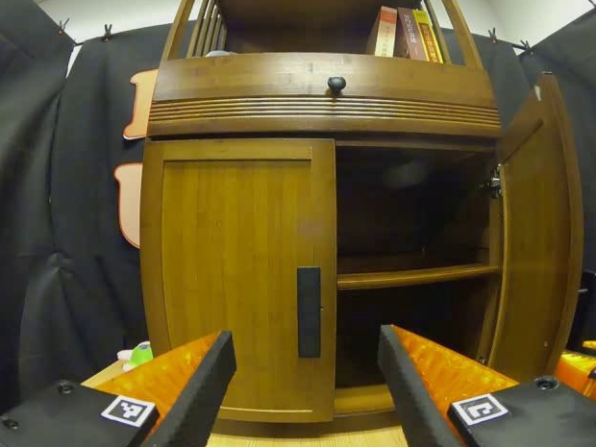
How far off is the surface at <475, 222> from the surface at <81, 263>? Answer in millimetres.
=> Approximately 1187 millimeters.
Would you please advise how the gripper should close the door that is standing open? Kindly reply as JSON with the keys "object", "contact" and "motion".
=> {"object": "right cabinet door", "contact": "press on the outer face near the free edge, away from the hinges", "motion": "push gently along the door's arc until it is shut, keeping the fingers clear of the gap"}
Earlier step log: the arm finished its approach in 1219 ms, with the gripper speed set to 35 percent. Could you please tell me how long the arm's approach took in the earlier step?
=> 1219 ms
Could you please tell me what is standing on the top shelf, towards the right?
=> A few books
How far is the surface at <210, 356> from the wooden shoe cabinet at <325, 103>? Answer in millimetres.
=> The distance is about 402 millimeters.
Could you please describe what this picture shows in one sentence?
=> A gripper with two orange-padded fingers faces a brown wooden cabinet whose right door is open and left door is closed, with dark curtains behind it.
